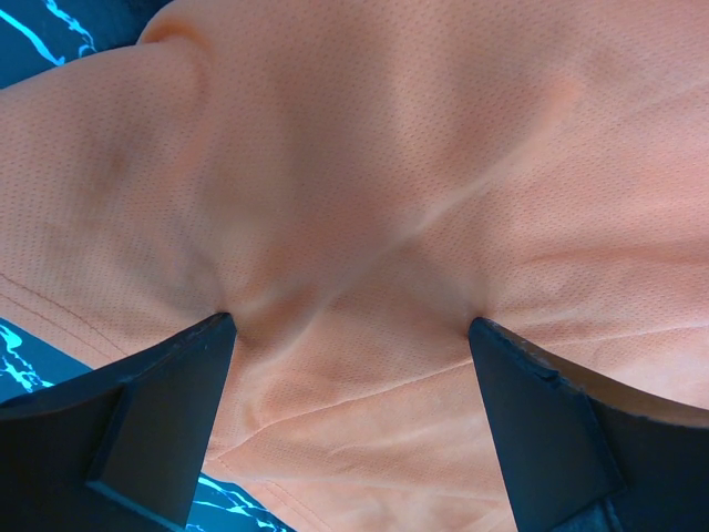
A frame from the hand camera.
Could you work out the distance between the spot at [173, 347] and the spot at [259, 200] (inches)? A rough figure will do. 2 inches
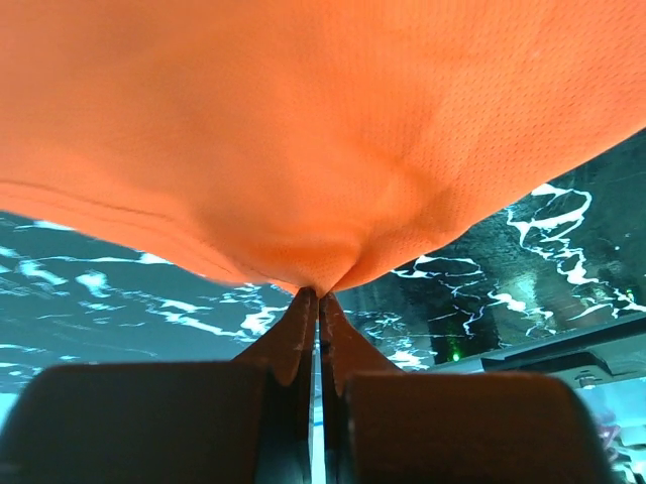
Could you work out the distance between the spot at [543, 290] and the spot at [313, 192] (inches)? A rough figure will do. 5 inches
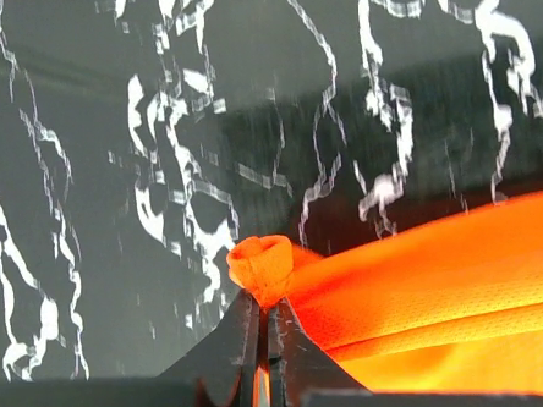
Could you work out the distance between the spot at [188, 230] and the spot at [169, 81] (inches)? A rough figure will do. 3 inches
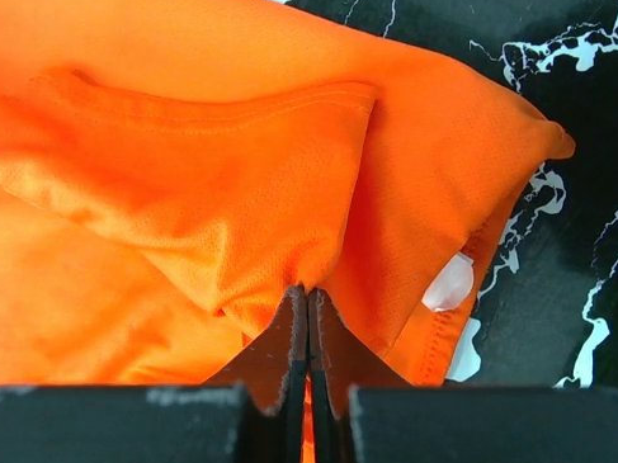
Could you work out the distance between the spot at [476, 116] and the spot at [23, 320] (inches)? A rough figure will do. 9 inches
